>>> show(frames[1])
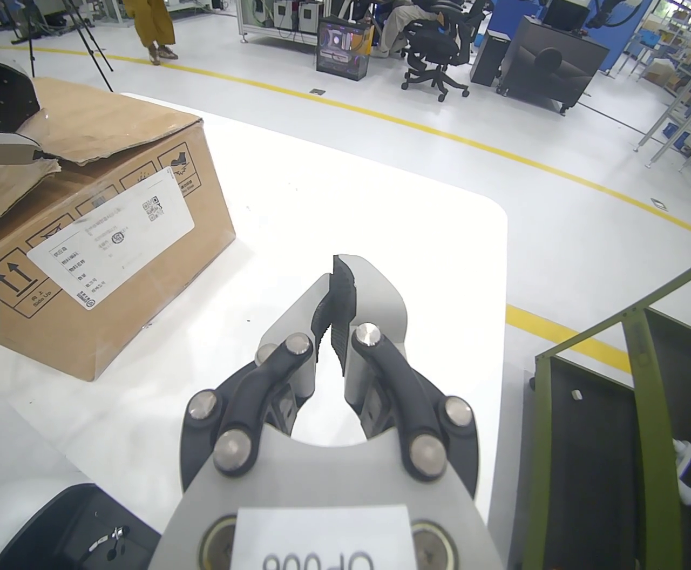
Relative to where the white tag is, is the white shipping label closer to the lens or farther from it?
Farther
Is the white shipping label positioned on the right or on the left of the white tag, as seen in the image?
Left
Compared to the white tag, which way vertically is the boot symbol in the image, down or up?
Up
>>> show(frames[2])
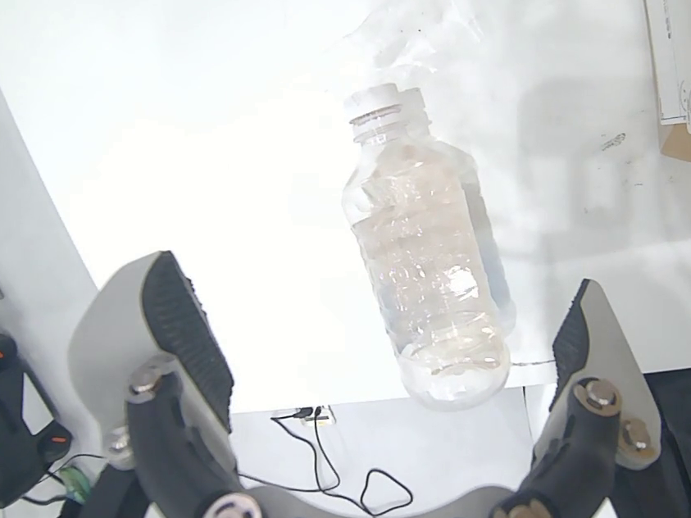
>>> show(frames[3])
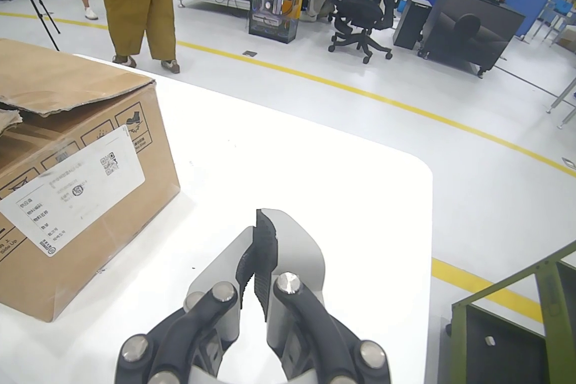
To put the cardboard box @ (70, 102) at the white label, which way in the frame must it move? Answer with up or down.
Down
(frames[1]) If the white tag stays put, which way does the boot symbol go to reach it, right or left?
Right
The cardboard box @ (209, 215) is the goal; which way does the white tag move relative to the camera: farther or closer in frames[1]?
Farther
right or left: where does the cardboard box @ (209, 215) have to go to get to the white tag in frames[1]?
Right
